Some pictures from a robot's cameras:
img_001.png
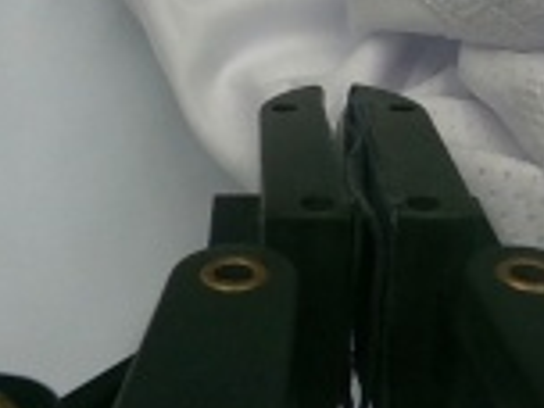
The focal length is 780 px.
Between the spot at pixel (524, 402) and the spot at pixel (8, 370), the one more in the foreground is the spot at pixel (524, 402).
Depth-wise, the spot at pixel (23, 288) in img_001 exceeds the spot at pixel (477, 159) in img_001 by 4 cm.
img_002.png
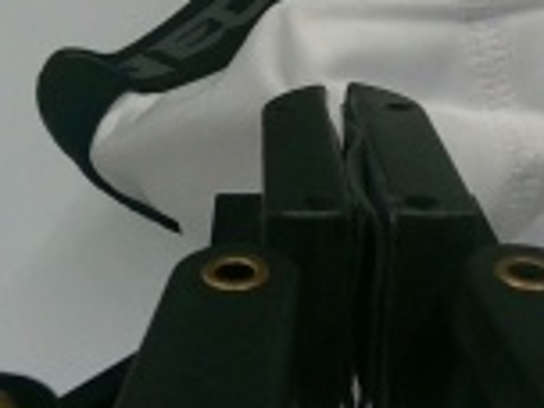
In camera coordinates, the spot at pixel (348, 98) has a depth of 11 cm.
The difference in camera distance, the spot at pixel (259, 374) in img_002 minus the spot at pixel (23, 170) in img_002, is -19 cm.
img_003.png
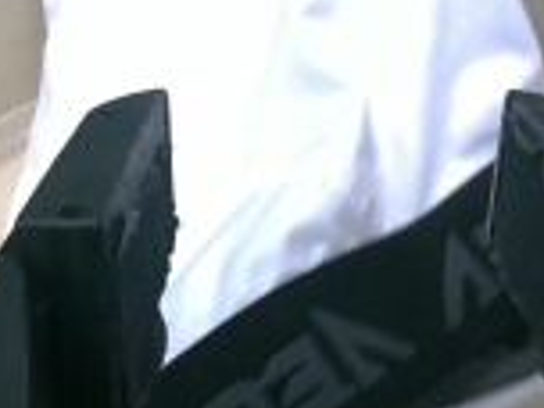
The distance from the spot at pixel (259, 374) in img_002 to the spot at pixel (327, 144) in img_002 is 4 cm.
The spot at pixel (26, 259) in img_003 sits 8 cm from the camera.
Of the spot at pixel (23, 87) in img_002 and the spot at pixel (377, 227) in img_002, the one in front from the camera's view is the spot at pixel (377, 227) in img_002.
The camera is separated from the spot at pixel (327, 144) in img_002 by 9 cm.
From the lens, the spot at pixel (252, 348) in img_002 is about 6 cm away.
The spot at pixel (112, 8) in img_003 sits 25 cm from the camera.
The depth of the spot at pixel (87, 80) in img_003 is 24 cm.
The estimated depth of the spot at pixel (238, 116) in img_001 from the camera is 12 cm.
